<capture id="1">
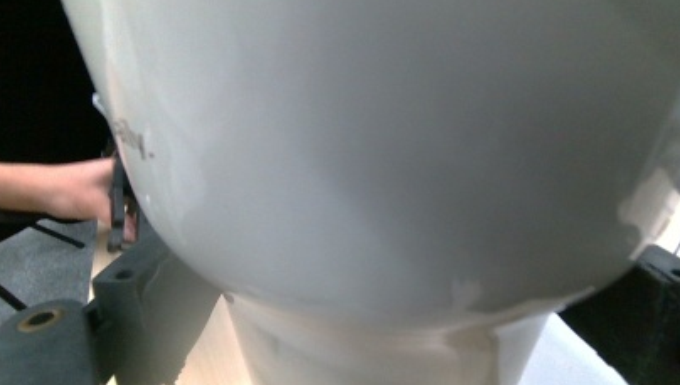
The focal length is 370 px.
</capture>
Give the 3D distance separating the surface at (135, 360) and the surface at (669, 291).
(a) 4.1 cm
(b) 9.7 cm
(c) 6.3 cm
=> b
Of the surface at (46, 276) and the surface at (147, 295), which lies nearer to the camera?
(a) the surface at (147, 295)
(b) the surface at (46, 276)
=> a
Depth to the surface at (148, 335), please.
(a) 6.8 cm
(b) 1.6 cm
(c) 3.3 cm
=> a
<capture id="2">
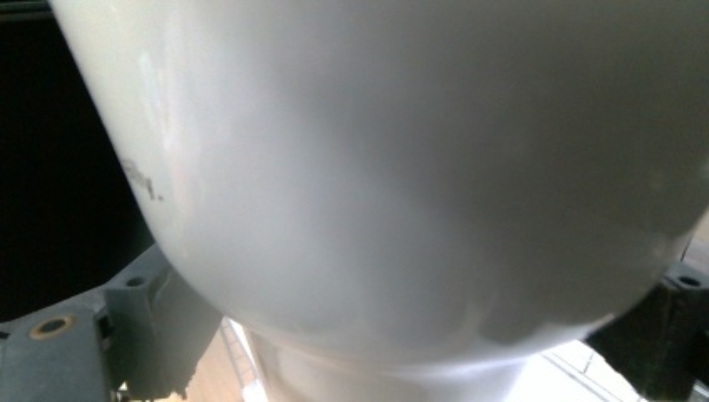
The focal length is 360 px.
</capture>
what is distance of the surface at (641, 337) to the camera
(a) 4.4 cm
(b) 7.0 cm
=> b
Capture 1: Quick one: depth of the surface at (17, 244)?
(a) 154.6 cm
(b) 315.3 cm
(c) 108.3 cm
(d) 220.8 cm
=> a
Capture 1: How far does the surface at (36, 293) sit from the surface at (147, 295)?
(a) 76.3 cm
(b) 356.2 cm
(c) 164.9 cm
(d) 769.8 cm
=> c
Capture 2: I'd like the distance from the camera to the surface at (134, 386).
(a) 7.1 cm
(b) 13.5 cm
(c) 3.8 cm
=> a
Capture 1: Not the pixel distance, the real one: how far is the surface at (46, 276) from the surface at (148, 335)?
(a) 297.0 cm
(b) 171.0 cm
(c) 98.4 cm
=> b
